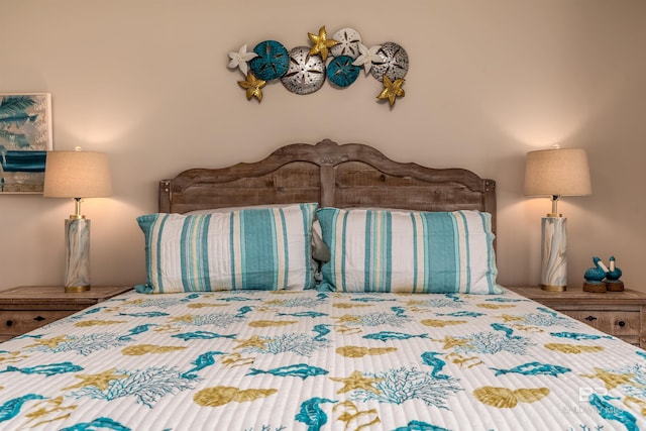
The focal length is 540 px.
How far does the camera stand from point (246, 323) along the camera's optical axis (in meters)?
1.66

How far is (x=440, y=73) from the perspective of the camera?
9.57ft

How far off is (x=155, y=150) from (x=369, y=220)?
1318 mm

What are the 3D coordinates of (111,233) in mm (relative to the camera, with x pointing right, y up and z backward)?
(-1169, -100, -2971)

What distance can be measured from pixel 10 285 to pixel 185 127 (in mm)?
1310

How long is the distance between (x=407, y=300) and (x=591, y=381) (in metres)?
1.07

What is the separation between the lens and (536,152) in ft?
8.93

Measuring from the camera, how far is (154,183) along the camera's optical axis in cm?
295

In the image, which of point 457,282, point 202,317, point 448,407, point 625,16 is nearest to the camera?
point 448,407

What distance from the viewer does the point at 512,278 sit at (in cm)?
292

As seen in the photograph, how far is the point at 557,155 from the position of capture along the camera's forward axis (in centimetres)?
265

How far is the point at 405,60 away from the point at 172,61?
128cm

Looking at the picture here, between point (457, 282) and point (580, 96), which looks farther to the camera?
point (580, 96)

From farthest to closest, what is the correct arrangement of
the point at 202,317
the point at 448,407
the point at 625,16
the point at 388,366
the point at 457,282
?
the point at 625,16 → the point at 457,282 → the point at 202,317 → the point at 388,366 → the point at 448,407

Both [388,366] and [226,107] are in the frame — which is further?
[226,107]

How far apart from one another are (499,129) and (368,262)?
3.87 ft

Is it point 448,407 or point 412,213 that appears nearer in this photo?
point 448,407

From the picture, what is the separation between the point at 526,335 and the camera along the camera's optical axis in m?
1.49

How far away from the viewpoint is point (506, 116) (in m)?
2.92

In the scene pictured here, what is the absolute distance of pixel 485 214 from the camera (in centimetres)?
248

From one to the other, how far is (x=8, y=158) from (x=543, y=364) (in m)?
2.90

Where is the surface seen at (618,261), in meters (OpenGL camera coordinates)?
(1.59, -0.25, -2.89)

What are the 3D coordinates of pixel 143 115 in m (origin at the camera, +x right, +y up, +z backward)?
(-0.99, 0.55, -2.96)
